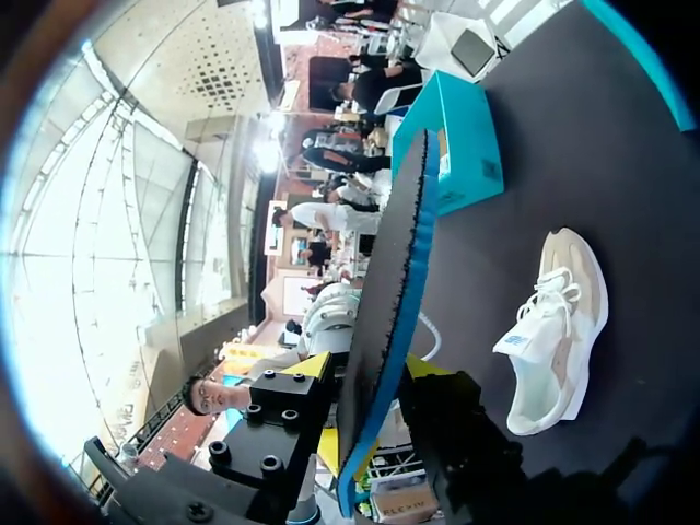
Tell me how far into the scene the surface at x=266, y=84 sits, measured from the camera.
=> Approx. 4271 millimeters.
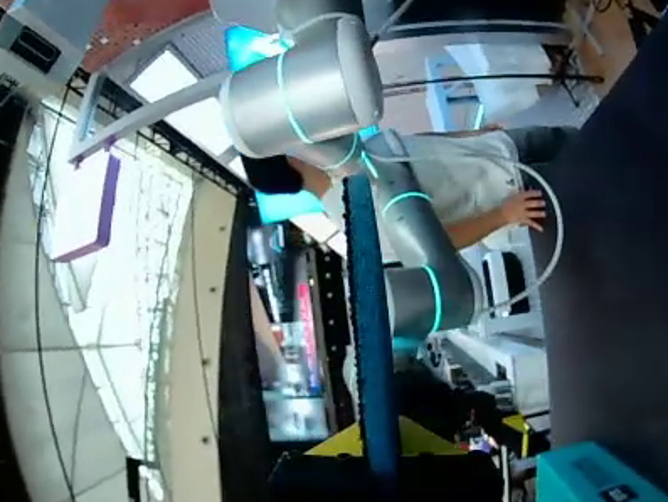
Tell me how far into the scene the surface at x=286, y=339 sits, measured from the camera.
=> Approx. 6424 millimeters.
